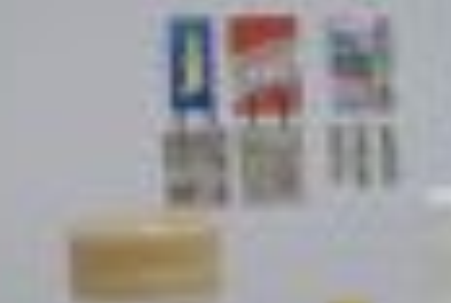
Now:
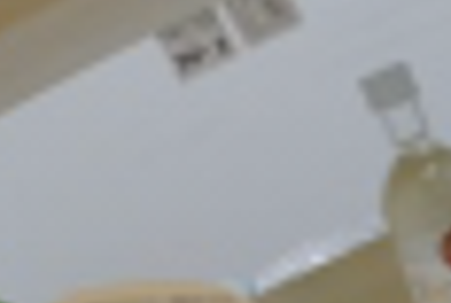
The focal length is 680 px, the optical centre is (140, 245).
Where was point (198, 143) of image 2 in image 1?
hidden
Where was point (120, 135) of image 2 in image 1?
hidden
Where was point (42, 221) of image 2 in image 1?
out of view
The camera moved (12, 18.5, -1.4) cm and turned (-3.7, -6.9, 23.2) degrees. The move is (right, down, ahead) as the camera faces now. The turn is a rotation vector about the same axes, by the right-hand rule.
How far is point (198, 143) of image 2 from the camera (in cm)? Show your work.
Match in image 1: hidden, so can't triangulate
Depth by eye ≈ 201.8 cm
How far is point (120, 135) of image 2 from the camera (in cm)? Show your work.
Match in image 1: hidden, so can't triangulate
Depth by eye ≈ 203.4 cm
